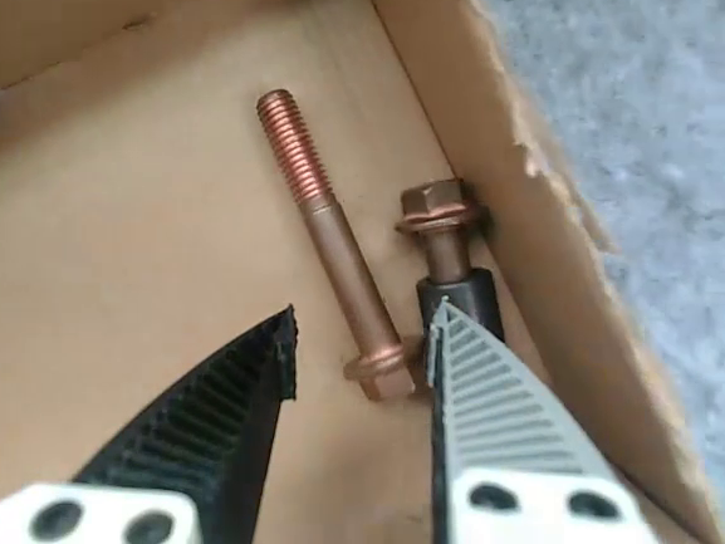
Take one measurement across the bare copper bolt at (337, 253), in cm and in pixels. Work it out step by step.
Physical size ≈ 7.9 cm
Edges: (283, 89), (386, 398)
Apparent size = sqrt((386 - 283)^2 + (398 - 89)^2) = 326 px
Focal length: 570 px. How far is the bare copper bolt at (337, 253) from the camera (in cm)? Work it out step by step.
Depth = focal length * physical size / apparent size = 570 * 7.9 / 326 = 13.8 cm
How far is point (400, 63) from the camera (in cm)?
14.5
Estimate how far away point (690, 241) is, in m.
0.14
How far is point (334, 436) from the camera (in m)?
0.15
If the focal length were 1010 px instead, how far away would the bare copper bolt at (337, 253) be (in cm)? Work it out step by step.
Depth = focal length * physical size / apparent size = 1010 * 7.9 / 326 = 24.5 cm
